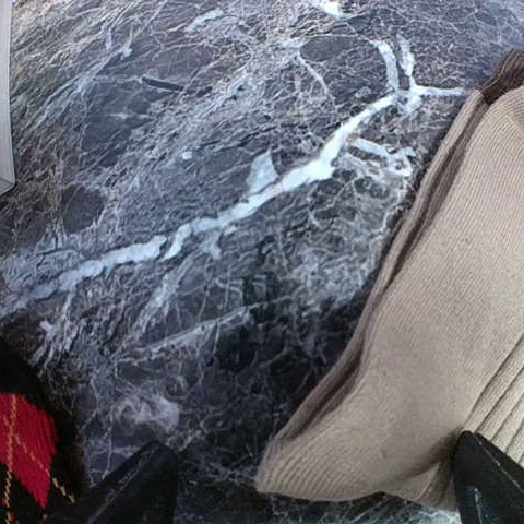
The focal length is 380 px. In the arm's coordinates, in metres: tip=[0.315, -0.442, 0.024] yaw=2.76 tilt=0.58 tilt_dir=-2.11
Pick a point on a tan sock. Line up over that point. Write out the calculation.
Tan sock: at (501, 316)
Spot straight below the gripper: (316, 461)
Error right in the picture ~ 0.057 m
Error up in the picture ~ 0.038 m
Picture right, in the arm's axes = (cos(yaw), sin(yaw)) = (cos(2.76), sin(2.76)) = (-0.928, 0.372)
Picture up, in the arm's axes = (-sin(yaw), cos(yaw)) = (-0.372, -0.928)
Move = error right * picture right + error up * picture up = 0.057 * (-0.928, 0.372) + 0.038 * (-0.372, -0.928) = (-0.067, -0.014) m
Target = tip + move = (0.315, -0.442) + (-0.067, -0.014) = (0.248, -0.456) m
Distance to move = sqrt((-0.067)**2 + (-0.014)**2) = 0.068 m
Lined up already (within 0.02 m)? 0.068 >= 0.02, so no
